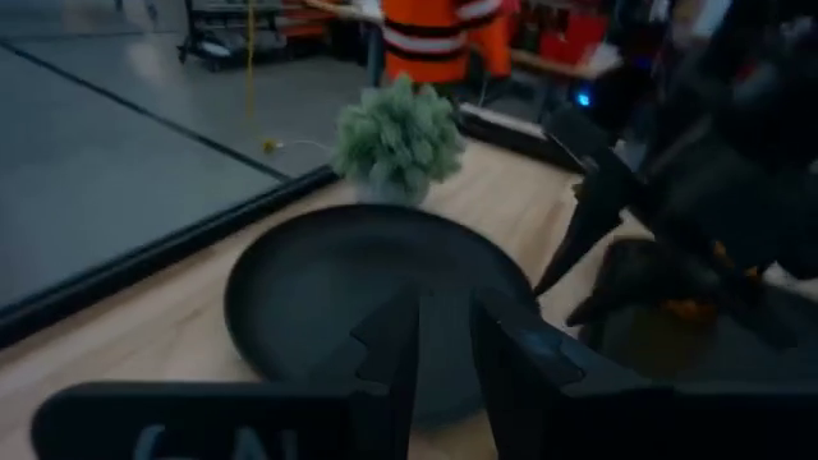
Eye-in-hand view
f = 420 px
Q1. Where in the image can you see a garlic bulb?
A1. not in the image

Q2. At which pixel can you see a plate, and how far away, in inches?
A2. (371, 294), 14.3in

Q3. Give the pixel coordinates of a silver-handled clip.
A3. silver-handled clip not visible

